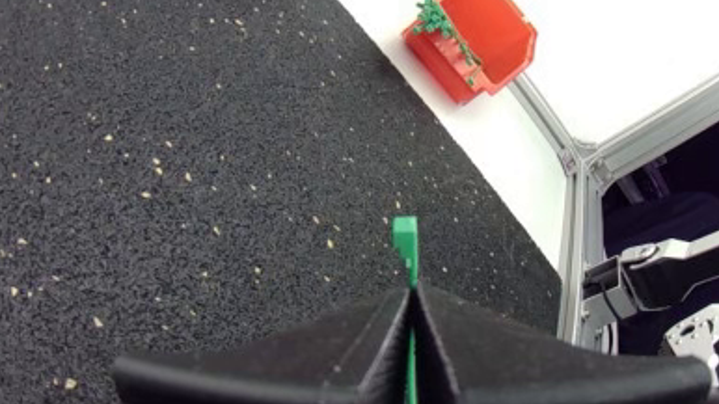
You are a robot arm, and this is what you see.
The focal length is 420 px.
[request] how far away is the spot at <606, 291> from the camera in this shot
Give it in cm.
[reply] 45.0 cm.
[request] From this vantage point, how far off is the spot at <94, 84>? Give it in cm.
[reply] 22.6 cm.
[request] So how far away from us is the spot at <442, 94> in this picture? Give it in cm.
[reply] 55.2 cm.
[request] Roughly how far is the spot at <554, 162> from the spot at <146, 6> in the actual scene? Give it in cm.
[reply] 72.6 cm.
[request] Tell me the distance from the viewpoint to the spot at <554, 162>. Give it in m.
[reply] 0.750 m.
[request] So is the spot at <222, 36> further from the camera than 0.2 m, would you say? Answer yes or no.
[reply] Yes.
